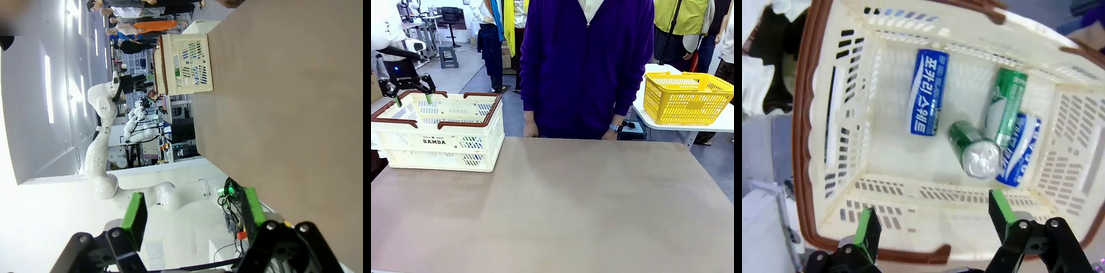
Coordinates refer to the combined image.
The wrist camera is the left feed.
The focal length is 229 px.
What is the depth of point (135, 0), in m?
2.501
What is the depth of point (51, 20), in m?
2.733
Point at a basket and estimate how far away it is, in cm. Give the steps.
Position in the image: (189, 65)
Opposite edges: (184, 34), (191, 93)
Apparent size = sqrt((191 - 184)**2 + (93 - 34)**2) = 59 px
Real size ~ 23.6 cm
Depth = focal length * real size / apparent size = 229 * 23.6 / 59 = 91.6 cm
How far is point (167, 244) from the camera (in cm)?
199.5
